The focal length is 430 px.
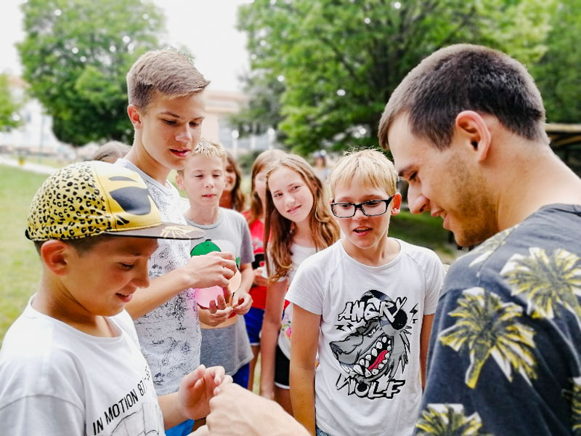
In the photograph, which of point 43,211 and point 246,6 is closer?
point 43,211

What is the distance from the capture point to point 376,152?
8.49 ft

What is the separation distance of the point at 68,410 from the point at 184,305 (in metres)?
1.03

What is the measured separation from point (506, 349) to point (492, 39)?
14.6 m

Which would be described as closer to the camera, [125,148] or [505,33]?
[125,148]

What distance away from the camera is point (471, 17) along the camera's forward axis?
13.5 meters

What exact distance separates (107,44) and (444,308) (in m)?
34.4

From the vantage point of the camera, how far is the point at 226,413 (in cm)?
137

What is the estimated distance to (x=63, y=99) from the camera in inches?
1156

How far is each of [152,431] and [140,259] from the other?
62cm

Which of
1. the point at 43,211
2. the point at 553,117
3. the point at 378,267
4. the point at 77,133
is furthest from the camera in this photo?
the point at 77,133

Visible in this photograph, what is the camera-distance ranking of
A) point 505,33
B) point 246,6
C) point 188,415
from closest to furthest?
point 188,415
point 505,33
point 246,6

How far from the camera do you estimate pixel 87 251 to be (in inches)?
53.4

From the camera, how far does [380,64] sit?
15.0 m

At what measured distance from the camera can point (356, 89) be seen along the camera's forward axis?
14.6 m

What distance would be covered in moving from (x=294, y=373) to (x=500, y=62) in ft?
5.62

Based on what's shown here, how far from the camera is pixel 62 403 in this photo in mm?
1209

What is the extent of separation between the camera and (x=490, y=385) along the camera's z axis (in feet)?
3.07

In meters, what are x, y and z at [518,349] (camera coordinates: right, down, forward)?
(0.49, 0.28, 0.92)

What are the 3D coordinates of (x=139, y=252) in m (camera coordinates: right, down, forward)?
(-0.51, 0.12, 1.46)

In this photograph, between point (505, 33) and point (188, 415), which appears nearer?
point (188, 415)

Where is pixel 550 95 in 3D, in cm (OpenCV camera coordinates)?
(1403, -660, 2327)

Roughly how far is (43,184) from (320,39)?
13.8m
